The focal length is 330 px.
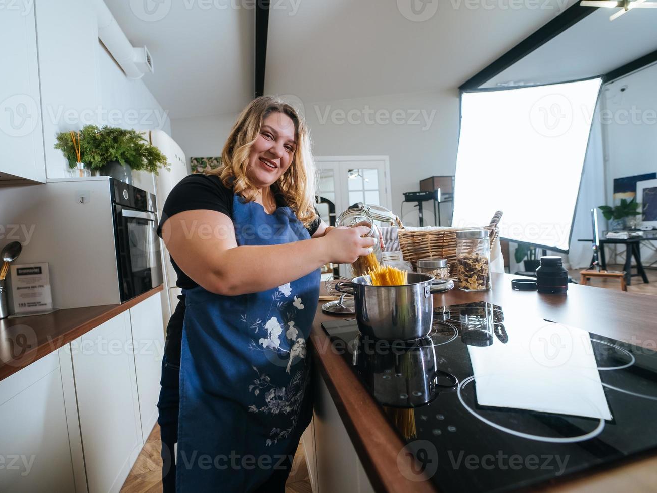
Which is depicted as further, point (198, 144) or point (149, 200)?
point (198, 144)

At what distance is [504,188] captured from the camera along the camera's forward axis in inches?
133

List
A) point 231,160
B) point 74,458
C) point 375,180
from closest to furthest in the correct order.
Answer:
point 231,160, point 74,458, point 375,180

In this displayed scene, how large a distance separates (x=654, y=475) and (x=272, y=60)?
4388 mm

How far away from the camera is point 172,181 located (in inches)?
114

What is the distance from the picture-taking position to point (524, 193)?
10.5 feet

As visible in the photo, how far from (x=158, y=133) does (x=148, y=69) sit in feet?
2.27

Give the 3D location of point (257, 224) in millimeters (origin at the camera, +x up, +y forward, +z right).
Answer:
(54, 796, -172)

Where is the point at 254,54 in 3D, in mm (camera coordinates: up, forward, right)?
(2061, 3528, -795)

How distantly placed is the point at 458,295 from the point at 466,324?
347 millimetres

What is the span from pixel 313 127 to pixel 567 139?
11.8 feet

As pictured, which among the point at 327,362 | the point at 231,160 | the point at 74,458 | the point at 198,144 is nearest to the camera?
the point at 327,362

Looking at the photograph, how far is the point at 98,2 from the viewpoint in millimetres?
2192

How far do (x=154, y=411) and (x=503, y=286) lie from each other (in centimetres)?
194

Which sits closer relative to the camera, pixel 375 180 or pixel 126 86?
pixel 126 86

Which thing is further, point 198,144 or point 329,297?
point 198,144

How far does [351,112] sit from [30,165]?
16.4ft

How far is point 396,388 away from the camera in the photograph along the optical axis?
488mm

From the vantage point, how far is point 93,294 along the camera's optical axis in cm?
150

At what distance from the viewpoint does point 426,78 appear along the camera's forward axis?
17.7ft

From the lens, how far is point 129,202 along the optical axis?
5.56 feet

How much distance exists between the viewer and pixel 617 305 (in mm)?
900

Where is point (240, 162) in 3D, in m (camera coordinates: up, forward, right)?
(0.21, 0.82, -0.22)
